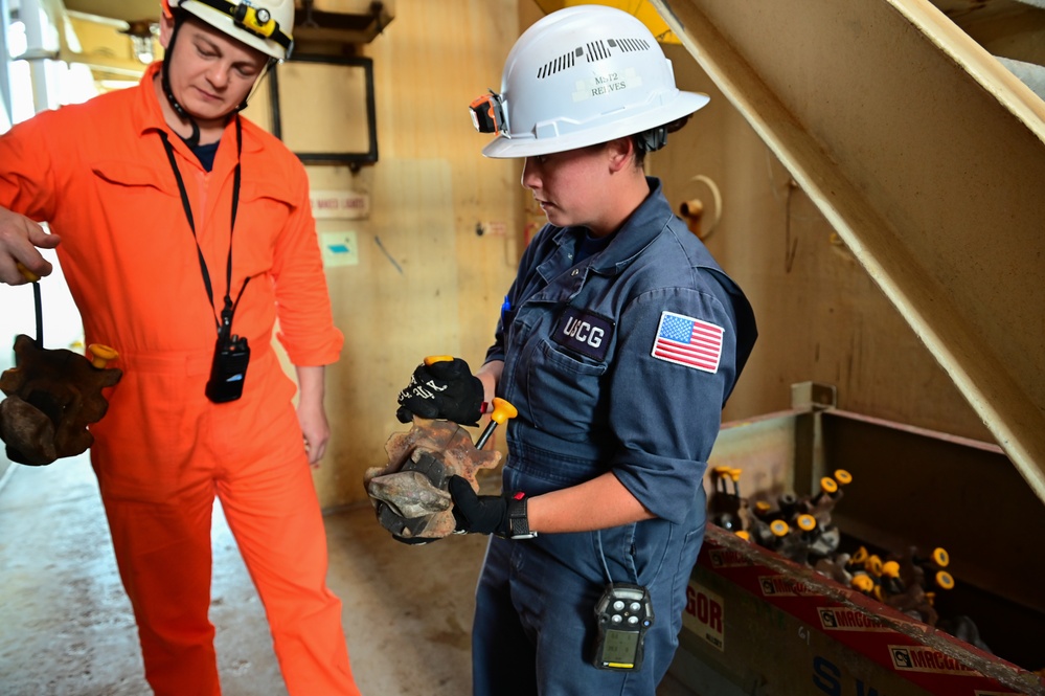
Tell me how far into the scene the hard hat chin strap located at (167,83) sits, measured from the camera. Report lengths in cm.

Around 151.3 centimetres.

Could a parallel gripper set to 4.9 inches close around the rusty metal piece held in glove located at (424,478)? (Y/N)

N

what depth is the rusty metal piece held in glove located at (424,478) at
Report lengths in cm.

About 107.6 centimetres from the camera.

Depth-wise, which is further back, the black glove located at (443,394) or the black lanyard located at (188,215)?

The black lanyard, by depth.

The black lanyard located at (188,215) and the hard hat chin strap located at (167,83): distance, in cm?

Roughly 24.0 centimetres.

